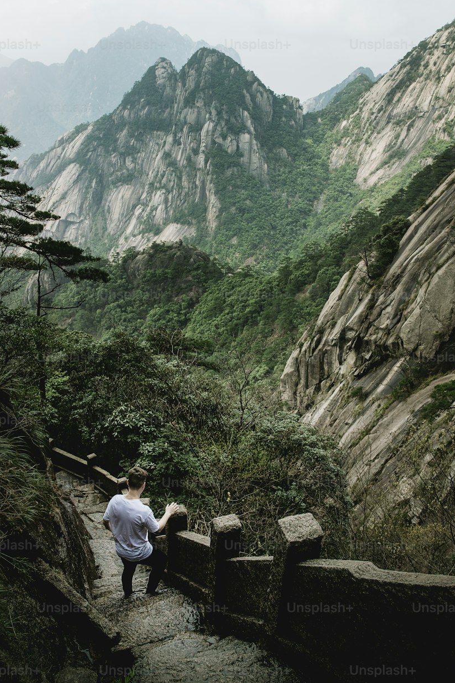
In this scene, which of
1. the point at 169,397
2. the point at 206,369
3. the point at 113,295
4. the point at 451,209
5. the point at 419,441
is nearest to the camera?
the point at 419,441

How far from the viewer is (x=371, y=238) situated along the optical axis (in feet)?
72.6

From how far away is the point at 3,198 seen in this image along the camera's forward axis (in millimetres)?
11901

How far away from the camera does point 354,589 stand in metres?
2.66

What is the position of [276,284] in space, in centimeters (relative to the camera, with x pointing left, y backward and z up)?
(-558, -4700, 651)

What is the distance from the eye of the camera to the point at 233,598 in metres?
4.02

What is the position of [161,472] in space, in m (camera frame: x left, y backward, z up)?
(1.27, -8.16, -2.51)

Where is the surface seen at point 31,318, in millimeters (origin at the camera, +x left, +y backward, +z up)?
(5539, -11695, 660)

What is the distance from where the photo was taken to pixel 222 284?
53.2 metres

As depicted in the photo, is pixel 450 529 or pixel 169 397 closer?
pixel 450 529

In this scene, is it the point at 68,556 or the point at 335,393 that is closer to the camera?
the point at 68,556

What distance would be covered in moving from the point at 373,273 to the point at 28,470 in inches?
637

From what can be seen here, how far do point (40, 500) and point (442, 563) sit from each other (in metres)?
4.01

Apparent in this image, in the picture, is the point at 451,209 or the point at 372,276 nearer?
the point at 451,209

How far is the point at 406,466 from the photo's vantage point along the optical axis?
8.35 m

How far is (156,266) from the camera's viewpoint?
59.2 meters

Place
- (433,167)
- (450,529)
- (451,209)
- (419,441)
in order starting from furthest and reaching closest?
(433,167), (451,209), (419,441), (450,529)

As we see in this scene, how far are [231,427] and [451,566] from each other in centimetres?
638

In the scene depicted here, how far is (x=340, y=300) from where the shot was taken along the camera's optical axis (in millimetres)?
20179

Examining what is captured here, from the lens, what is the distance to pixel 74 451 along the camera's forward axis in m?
13.1

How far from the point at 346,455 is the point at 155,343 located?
351 inches

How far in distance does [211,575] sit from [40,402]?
28.0 ft

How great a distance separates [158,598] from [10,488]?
2102 mm
